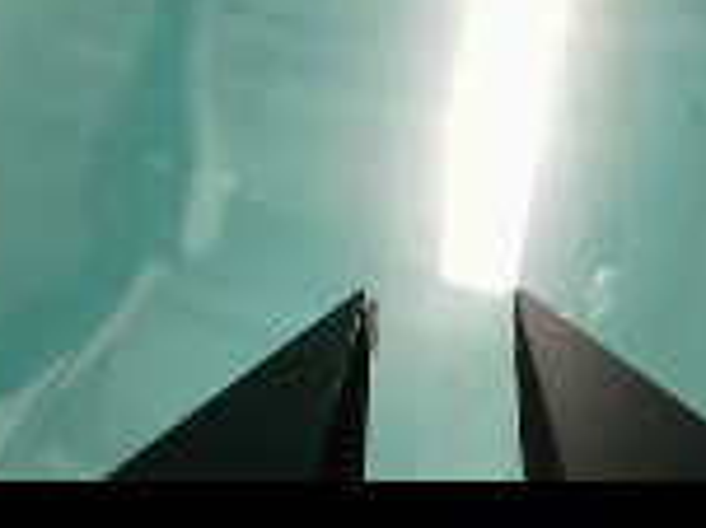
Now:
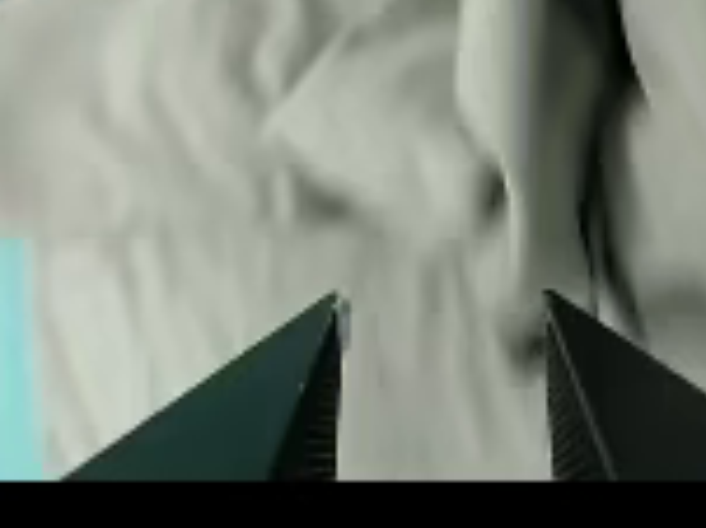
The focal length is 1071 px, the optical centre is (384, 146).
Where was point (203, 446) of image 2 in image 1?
on the gripper
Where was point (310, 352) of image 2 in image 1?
on the gripper
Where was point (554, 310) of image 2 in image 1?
on the gripper
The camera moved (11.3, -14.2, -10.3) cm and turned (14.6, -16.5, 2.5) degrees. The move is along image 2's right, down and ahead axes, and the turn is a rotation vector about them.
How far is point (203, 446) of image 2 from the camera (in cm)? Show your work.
Match in image 1: it moves with the camera, so can't triangulate
Depth ≈ 13.6 cm
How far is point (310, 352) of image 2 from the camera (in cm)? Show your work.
Match in image 1: it moves with the camera, so can't triangulate
Depth ≈ 16.8 cm
